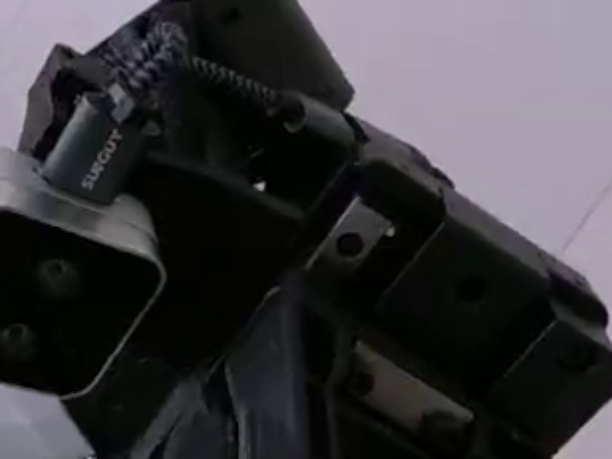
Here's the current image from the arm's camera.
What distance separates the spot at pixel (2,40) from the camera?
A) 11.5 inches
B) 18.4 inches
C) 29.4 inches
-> C)
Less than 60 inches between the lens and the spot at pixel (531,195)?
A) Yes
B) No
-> A)
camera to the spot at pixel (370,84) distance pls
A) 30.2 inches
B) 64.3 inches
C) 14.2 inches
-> A)
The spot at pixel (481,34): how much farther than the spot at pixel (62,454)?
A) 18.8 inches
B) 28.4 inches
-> A)
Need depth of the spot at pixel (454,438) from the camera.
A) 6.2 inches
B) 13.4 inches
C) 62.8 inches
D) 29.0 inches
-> A)
